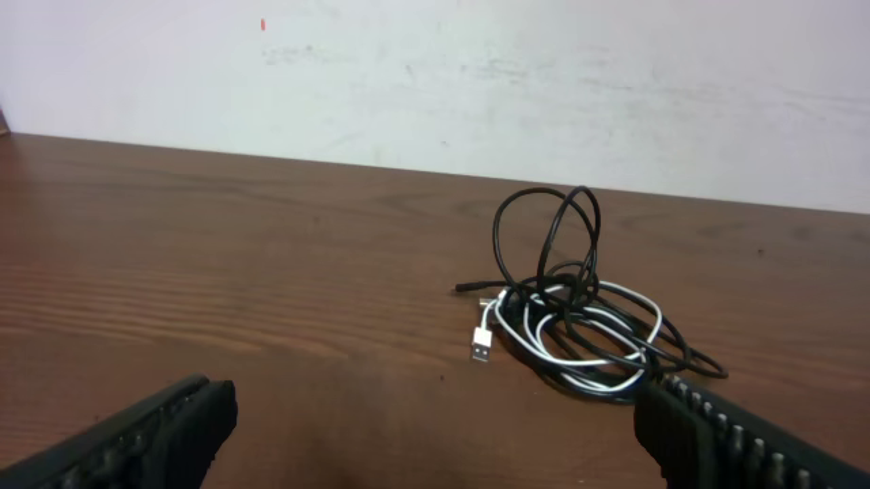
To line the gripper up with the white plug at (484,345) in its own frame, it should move 3.5 cm right and 14.0 cm down.
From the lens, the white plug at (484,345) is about 32.9 cm away.
